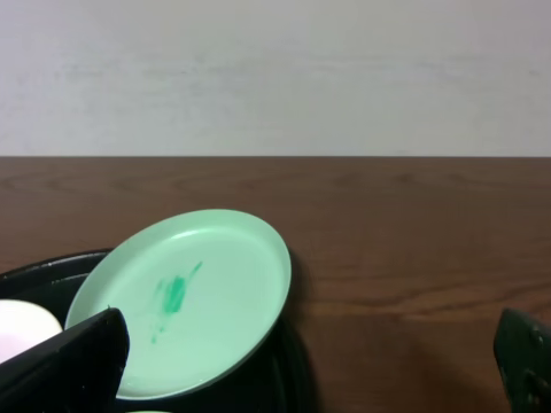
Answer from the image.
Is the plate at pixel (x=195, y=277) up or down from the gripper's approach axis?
Down.

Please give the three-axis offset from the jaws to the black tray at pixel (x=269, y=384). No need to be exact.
Left by 26 mm, down by 152 mm, forward by 113 mm.

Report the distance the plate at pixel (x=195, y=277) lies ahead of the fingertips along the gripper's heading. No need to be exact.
197 mm.

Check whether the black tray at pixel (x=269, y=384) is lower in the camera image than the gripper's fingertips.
Yes.

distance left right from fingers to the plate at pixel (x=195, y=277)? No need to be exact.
Left by 97 mm.

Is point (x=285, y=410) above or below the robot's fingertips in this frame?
Below.

